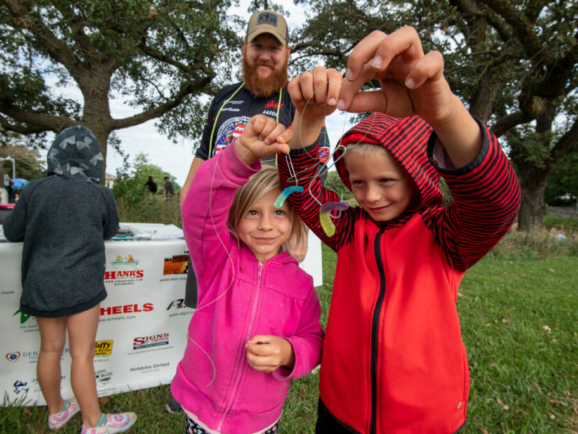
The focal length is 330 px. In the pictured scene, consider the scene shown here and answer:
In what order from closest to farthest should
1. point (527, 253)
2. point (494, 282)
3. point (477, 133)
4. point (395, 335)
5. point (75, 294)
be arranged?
point (477, 133), point (395, 335), point (75, 294), point (494, 282), point (527, 253)

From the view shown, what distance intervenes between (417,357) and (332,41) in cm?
1059

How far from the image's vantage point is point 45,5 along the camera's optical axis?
608 cm

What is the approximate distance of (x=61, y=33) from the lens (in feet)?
29.2

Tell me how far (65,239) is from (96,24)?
5594 millimetres

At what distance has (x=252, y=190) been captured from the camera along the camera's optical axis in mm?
1342

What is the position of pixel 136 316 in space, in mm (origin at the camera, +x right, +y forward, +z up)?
(-1181, 2631, -775)

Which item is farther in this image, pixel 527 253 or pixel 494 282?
pixel 527 253

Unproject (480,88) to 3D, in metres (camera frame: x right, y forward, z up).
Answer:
(5.01, 8.49, 3.36)

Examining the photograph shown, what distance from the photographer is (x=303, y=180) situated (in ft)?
3.97

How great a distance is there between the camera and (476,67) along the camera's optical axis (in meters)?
6.91

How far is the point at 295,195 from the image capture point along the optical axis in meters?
1.26

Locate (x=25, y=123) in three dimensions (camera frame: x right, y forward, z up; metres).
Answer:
(-8.03, 10.44, 2.84)

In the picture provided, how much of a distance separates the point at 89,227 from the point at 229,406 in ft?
4.64

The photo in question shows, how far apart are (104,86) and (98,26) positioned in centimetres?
376

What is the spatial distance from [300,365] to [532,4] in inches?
354

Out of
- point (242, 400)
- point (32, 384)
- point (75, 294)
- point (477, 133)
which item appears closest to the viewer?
point (477, 133)

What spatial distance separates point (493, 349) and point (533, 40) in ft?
21.6

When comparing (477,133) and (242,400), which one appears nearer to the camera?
(477,133)

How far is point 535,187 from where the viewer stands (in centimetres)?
1355

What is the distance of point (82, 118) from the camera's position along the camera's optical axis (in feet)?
33.7

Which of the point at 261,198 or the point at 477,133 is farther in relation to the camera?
the point at 261,198

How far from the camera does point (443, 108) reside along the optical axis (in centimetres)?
76
